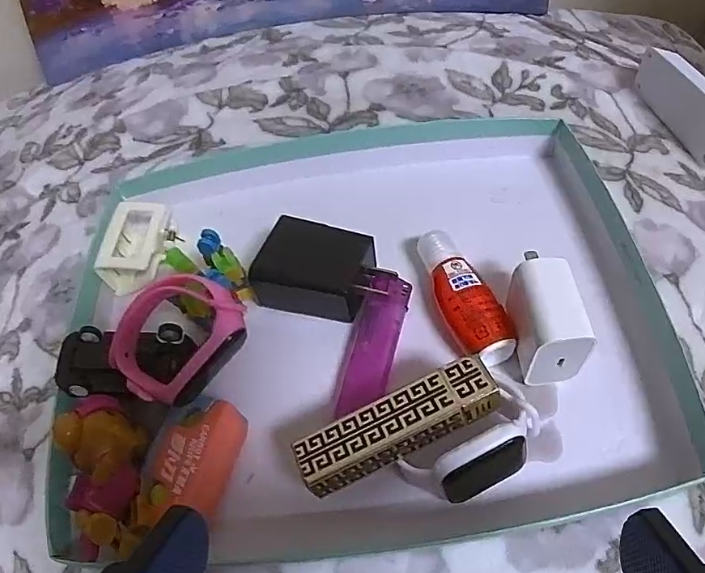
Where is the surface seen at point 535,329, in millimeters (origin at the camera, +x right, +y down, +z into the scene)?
(73, 16, 190)

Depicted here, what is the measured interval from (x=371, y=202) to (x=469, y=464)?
173mm

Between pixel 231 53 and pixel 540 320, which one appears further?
pixel 231 53

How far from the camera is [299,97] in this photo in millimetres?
382

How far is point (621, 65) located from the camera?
38.5cm

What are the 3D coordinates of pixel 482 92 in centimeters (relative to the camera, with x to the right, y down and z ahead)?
(9.6, -15.5, 36.2)

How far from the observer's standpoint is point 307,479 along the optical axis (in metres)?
0.171

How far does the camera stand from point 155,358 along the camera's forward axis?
22.2 cm

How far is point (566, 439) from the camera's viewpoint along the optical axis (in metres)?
0.197

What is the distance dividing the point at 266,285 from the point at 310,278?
0.075 ft

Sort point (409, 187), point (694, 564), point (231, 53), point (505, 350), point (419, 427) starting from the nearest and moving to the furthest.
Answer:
point (694, 564) < point (419, 427) < point (505, 350) < point (409, 187) < point (231, 53)

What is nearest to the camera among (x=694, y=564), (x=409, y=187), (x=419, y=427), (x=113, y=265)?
(x=694, y=564)

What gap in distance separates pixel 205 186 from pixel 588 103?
0.955 feet

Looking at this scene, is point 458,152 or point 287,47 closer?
point 458,152

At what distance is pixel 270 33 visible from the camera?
0.472 m

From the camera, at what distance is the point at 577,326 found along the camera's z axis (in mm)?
184

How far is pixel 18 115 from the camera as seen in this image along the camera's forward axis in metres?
0.492

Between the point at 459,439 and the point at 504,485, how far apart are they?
0.030 metres

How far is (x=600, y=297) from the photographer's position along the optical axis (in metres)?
0.239

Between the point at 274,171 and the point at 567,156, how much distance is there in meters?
0.183

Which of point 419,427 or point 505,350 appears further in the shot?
point 505,350

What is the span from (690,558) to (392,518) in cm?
13.9

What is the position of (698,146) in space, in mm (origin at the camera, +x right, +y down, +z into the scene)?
(250, -116, 297)
